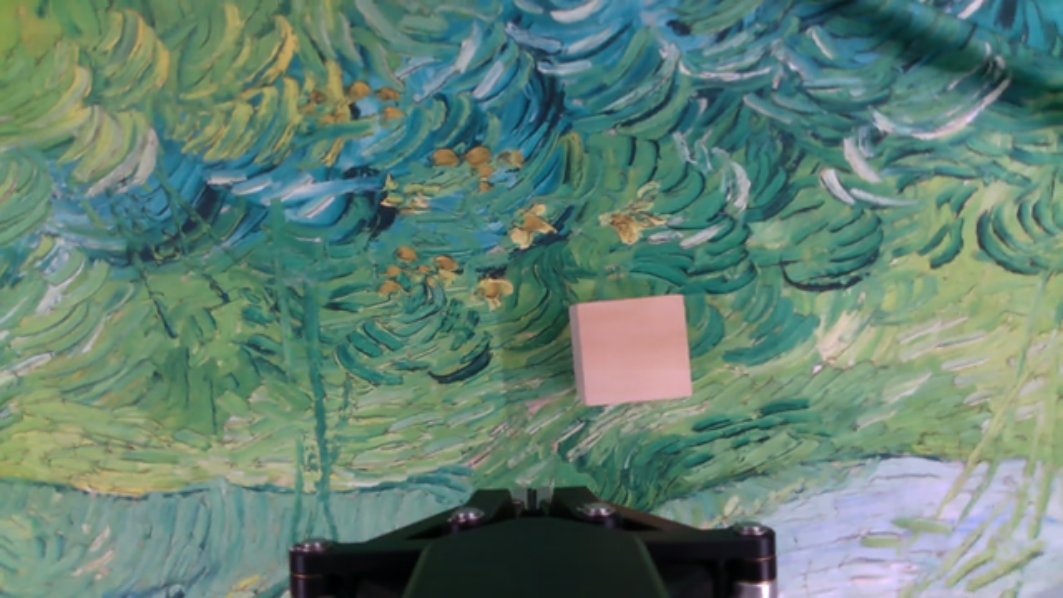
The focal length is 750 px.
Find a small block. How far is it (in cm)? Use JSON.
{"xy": [628, 331], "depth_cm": 42.3}
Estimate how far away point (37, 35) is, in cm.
46.5
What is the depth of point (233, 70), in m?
0.472
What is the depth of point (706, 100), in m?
0.485
